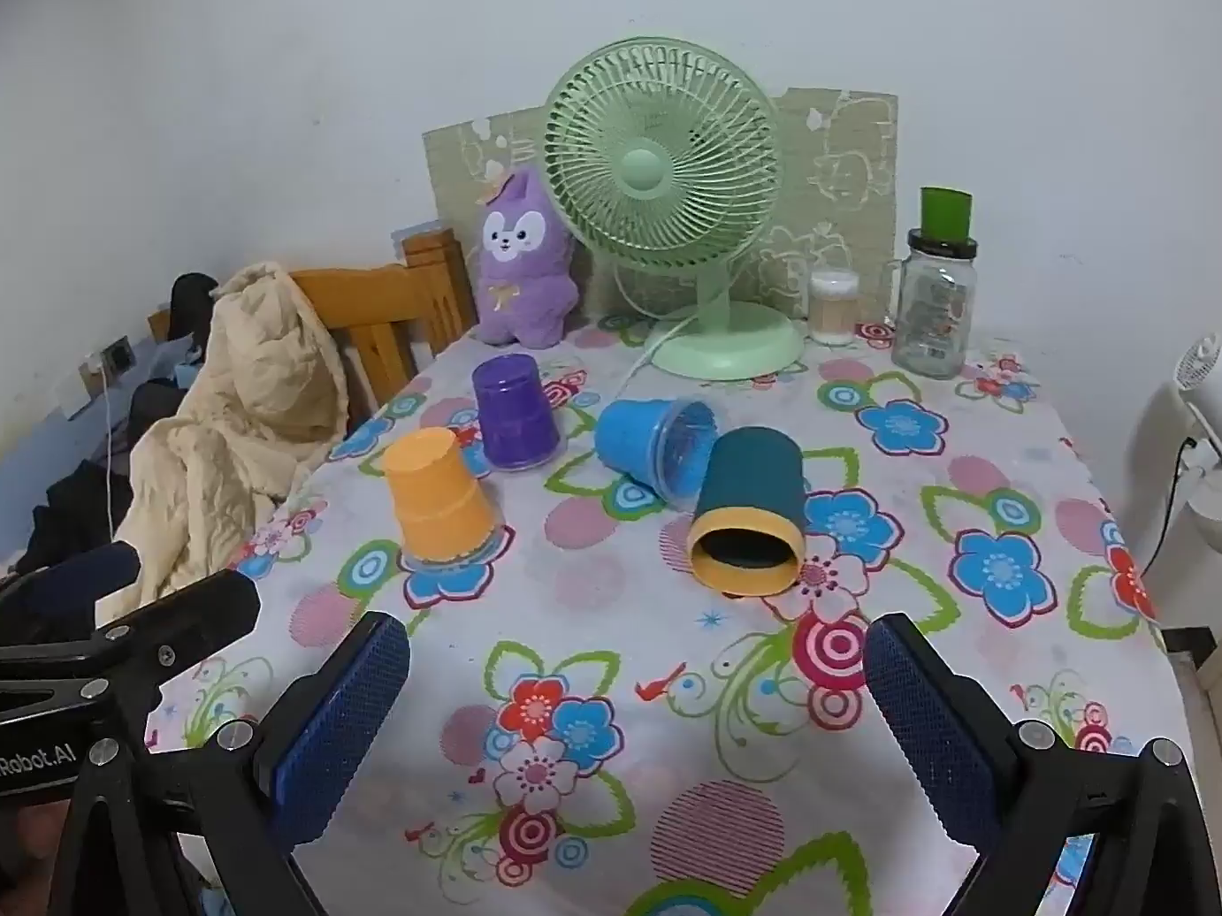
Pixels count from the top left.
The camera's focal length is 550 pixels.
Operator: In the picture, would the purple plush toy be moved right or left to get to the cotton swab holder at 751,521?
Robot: right
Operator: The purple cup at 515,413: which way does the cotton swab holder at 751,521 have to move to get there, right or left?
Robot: left
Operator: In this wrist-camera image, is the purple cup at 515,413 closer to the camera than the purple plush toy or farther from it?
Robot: closer
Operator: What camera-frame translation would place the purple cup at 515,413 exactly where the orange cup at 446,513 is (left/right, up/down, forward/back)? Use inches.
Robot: 1.1 to the left, 2.8 down, 3.0 back
